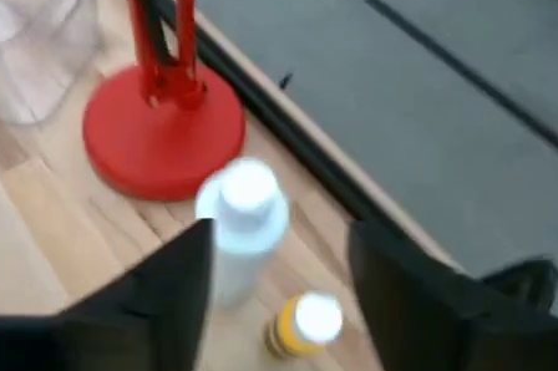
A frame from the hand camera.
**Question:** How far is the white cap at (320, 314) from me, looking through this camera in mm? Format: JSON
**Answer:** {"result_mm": 225}

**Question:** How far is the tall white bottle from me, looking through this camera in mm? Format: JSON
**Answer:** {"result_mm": 192}

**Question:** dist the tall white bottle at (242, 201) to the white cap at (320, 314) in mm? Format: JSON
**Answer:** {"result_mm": 86}

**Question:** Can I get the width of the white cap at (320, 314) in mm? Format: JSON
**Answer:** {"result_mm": 25}

